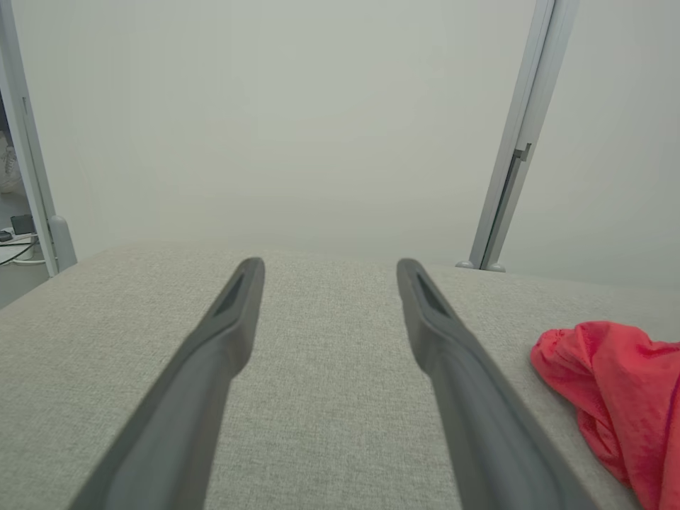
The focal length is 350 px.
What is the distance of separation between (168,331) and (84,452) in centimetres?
11.4

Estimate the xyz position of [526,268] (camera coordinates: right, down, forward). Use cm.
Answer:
(41.5, 3.1, 77.0)

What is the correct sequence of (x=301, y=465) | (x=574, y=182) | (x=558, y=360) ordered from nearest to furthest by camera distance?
(x=301, y=465)
(x=558, y=360)
(x=574, y=182)

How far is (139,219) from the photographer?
807mm

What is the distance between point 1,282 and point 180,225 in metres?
0.719

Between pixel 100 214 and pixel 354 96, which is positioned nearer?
pixel 354 96

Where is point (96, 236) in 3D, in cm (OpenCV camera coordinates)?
(-59.8, -4.4, 84.3)

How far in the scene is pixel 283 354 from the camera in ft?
0.953

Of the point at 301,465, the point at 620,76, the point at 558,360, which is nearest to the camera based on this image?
the point at 301,465

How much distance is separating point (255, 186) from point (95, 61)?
1.284 feet

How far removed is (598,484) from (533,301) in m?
0.216

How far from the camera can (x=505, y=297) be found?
398 millimetres

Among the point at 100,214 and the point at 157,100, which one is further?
the point at 100,214

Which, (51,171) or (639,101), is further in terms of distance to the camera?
(51,171)

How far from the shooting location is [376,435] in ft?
0.758

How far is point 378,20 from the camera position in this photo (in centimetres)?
58.6

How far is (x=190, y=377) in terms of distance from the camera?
6.7cm

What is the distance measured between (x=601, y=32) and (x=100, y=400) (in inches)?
33.03

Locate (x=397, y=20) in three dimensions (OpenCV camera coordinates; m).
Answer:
(0.099, -0.404, 0.583)

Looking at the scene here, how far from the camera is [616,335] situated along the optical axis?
224 millimetres

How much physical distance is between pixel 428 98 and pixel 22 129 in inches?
34.28

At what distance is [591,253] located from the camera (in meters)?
0.738

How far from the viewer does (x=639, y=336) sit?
0.220 m
